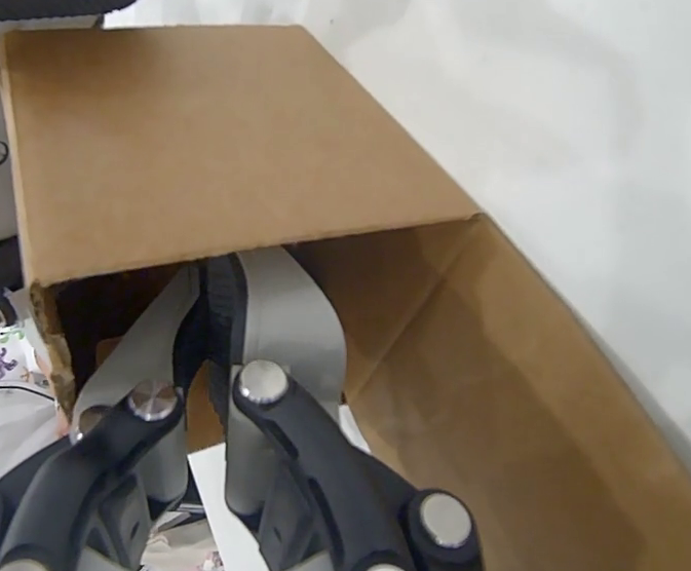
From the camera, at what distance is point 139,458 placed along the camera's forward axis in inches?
2.94

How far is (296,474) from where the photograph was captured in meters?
0.08

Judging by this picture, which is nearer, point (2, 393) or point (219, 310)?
point (219, 310)

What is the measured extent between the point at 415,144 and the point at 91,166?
0.224ft

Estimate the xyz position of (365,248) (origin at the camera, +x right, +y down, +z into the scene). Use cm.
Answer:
(0.5, -1.1, 13.1)

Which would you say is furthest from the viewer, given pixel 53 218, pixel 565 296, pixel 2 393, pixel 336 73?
pixel 2 393

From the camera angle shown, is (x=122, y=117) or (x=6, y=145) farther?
(x=6, y=145)

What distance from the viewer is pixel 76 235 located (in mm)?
70

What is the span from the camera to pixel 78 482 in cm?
6.7

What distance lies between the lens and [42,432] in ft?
2.73

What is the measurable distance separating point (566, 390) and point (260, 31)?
0.11 meters

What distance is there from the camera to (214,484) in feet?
1.21

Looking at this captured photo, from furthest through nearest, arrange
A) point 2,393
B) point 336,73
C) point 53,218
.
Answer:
point 2,393 → point 336,73 → point 53,218

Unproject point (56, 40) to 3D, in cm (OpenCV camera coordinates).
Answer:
(-6.7, -5.9, 9.9)

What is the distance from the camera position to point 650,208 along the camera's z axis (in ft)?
0.25

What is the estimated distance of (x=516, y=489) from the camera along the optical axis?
107 mm

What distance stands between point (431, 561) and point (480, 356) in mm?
46

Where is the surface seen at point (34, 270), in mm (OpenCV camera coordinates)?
(-45, -2, 64)

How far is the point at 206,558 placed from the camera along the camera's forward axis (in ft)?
2.99

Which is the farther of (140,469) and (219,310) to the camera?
(219,310)

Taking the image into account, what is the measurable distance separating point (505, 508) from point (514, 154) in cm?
7.2

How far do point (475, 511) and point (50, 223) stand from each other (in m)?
0.11
